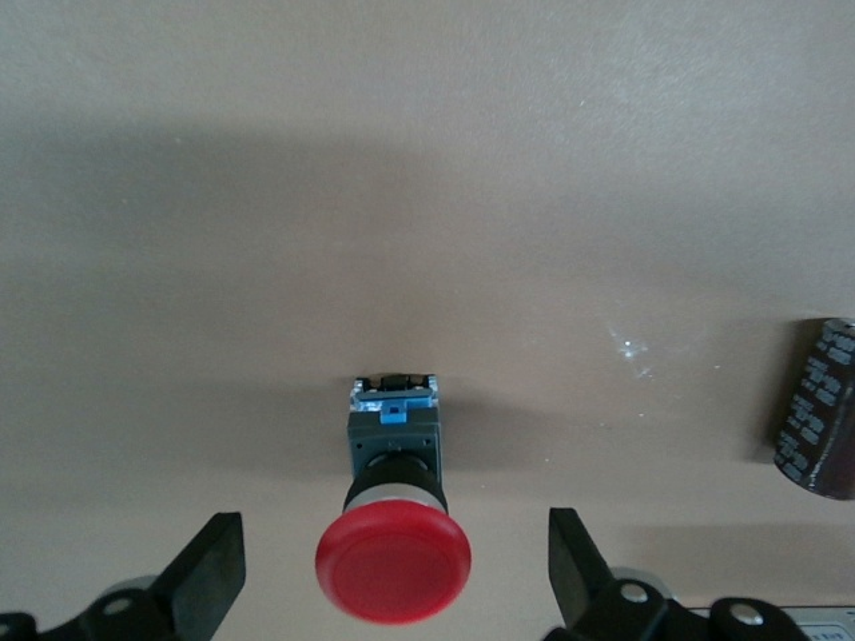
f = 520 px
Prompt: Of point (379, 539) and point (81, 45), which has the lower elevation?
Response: point (81, 45)

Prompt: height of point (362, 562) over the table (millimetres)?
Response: 76

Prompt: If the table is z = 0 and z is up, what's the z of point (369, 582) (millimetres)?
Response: 76

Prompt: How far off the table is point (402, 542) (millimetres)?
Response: 76

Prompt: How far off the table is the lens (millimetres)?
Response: 172

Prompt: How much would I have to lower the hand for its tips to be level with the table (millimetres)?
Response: 39

